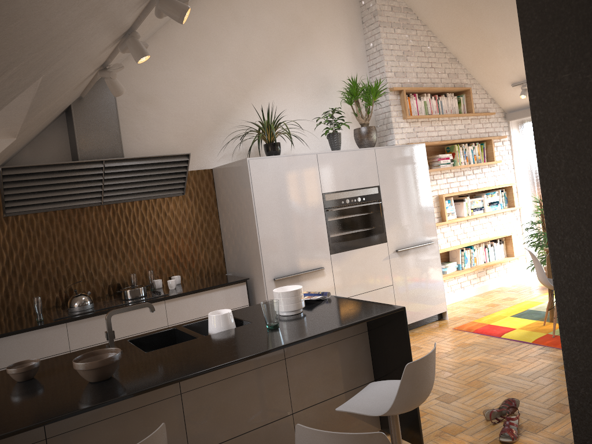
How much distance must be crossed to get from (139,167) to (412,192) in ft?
9.39

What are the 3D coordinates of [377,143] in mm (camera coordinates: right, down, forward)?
(1023, -707, 6403)

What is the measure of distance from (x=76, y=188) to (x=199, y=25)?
209 cm

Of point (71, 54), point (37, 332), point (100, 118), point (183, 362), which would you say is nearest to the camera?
point (71, 54)

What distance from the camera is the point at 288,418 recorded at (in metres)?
2.81

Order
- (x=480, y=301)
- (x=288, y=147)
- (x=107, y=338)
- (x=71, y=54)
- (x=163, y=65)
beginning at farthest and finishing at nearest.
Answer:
(x=480, y=301) > (x=288, y=147) > (x=163, y=65) > (x=107, y=338) > (x=71, y=54)

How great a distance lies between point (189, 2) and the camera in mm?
5181

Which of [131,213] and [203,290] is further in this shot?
[131,213]

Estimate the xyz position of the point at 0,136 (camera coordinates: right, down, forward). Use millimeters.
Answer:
(-1743, -375, 3026)

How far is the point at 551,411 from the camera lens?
3323 mm

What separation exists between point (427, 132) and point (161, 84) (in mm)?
3339

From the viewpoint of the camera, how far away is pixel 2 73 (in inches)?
54.3

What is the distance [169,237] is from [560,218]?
463cm

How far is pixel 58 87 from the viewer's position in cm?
260

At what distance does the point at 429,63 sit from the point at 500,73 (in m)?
1.00

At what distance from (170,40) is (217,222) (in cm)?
186

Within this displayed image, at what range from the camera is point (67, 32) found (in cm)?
159

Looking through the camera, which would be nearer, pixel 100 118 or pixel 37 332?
pixel 37 332

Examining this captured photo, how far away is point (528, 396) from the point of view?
3.59 m

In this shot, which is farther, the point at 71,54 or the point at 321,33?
the point at 321,33

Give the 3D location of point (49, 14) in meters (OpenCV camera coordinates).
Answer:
(-0.59, -0.45, 1.23)

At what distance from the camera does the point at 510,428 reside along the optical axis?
10.0 ft

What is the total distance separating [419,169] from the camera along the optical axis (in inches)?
223
